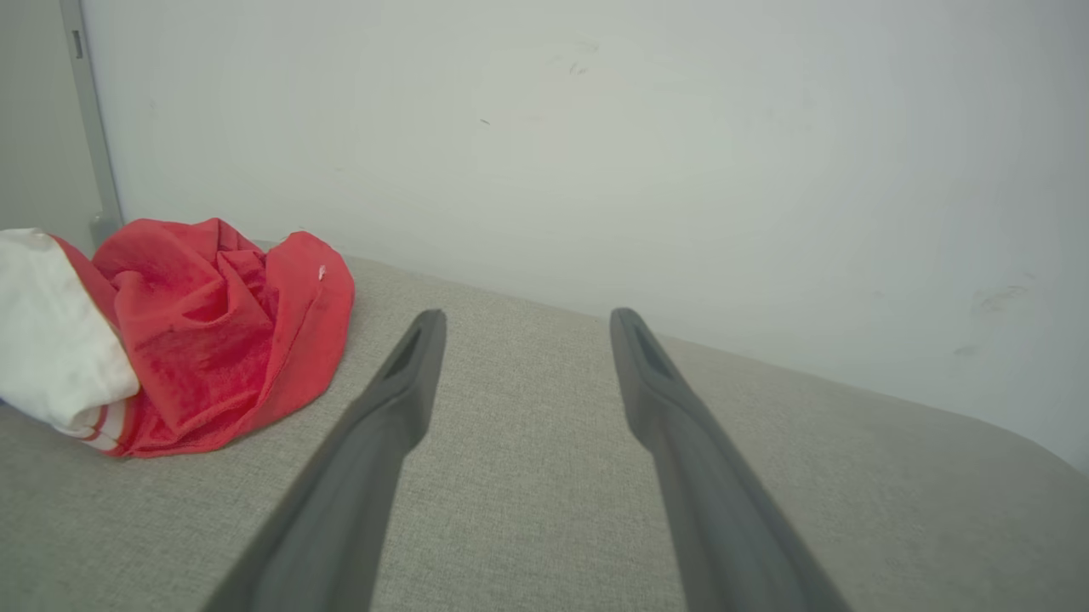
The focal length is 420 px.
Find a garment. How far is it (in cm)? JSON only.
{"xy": [228, 313], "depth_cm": 25.1}
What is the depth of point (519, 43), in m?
0.537
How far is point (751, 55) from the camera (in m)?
0.520
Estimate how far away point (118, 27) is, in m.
0.560
